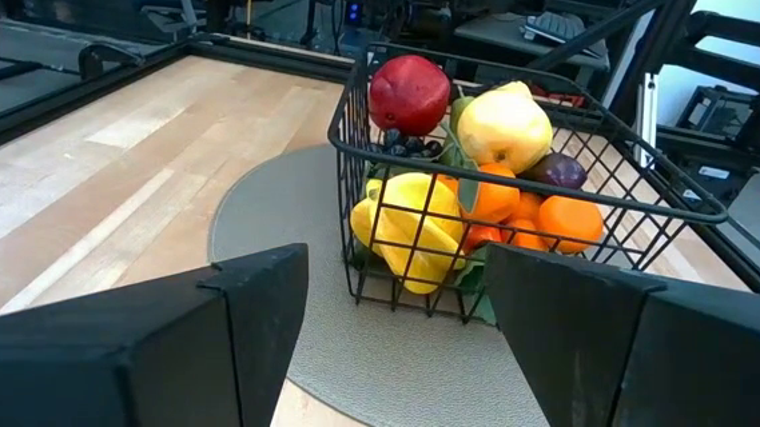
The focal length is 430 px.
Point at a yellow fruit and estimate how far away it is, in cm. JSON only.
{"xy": [505, 126], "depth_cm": 35.1}
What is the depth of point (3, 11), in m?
3.464
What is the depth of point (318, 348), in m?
0.283
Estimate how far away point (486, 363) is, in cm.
30.1
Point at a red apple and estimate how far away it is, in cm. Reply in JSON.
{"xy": [410, 86], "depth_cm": 43.8}
